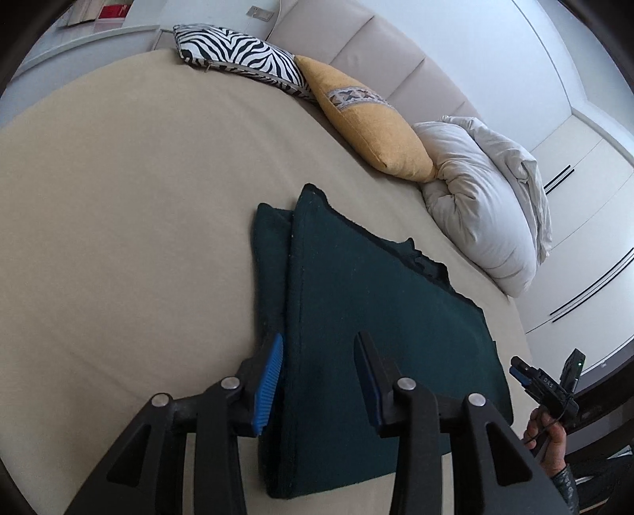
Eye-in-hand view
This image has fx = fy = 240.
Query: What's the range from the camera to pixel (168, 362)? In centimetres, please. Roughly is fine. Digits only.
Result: 10
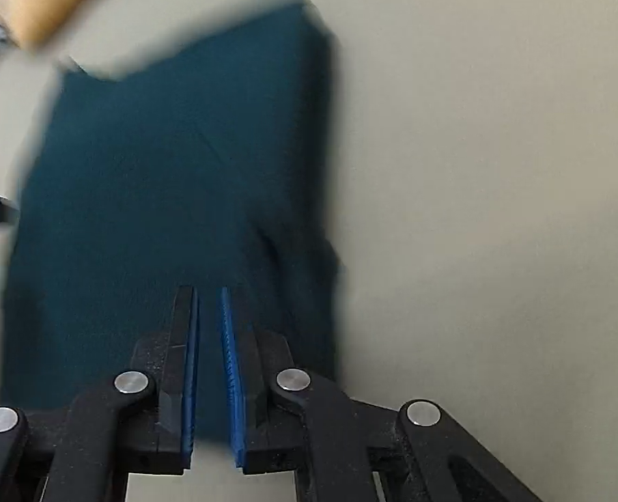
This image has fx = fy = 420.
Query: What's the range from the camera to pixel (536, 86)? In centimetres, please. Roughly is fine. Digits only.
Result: 17
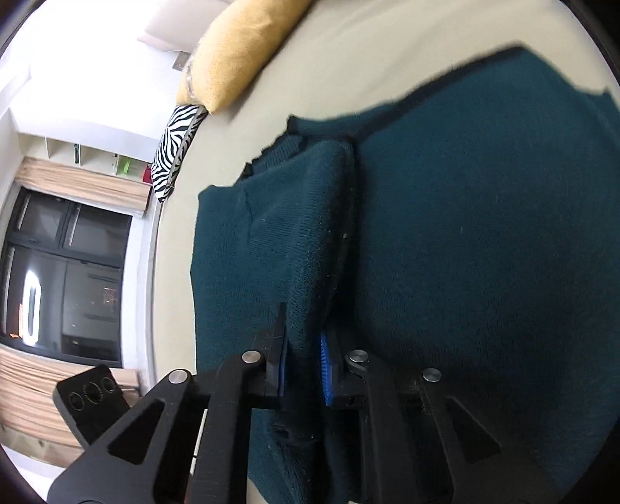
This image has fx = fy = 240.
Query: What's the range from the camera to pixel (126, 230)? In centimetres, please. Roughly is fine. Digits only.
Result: 200
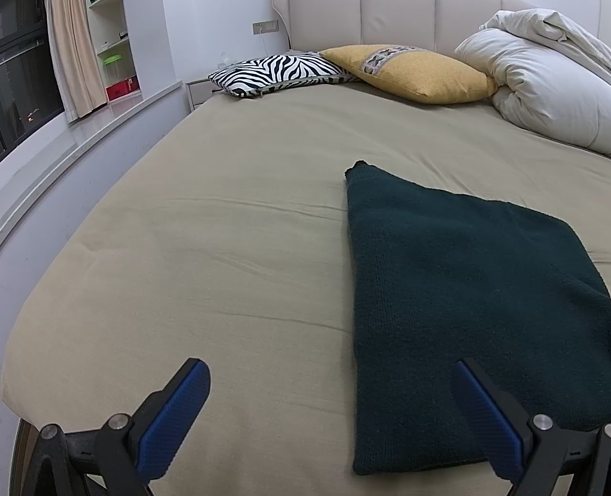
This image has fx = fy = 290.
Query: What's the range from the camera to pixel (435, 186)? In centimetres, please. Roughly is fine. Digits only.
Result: 35
